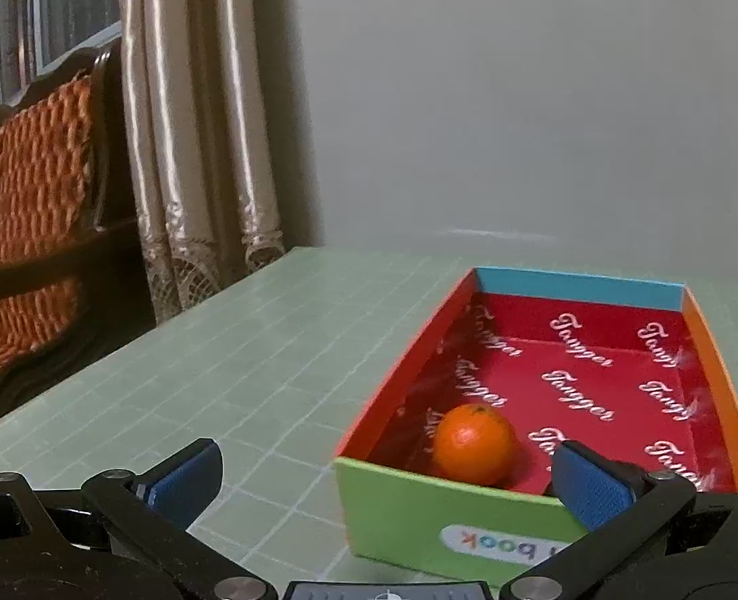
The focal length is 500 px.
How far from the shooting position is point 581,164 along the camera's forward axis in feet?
1.828

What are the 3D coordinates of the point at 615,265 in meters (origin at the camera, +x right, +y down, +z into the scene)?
(0.304, -0.045, 0.574)

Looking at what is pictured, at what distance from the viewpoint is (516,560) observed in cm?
16.7

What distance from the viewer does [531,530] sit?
15.8 cm

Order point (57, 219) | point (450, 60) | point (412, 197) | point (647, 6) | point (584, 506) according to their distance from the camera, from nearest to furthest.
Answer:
point (584, 506)
point (647, 6)
point (450, 60)
point (412, 197)
point (57, 219)

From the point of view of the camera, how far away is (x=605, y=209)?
1.836 feet

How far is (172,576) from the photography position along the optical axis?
6.2 cm

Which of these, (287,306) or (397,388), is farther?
(287,306)

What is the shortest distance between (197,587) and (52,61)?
1.584m

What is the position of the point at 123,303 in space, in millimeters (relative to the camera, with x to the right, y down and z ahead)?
(-402, 3, 761)

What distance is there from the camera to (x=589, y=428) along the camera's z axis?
272mm

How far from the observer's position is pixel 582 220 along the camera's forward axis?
578 millimetres

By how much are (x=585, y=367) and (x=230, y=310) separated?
0.340m

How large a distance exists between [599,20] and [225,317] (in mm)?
535

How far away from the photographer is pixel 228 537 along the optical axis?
0.218 m

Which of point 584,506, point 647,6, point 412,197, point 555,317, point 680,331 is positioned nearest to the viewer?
point 584,506

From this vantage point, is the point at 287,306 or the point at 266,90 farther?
the point at 266,90

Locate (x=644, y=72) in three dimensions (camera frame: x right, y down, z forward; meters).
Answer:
(0.314, -0.267, 0.480)

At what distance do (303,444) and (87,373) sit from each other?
0.775 ft

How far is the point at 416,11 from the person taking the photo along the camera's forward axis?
58.4 centimetres

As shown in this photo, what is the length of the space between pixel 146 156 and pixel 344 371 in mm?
484

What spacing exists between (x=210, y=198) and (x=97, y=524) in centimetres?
66.9

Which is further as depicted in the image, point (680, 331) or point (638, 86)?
point (638, 86)
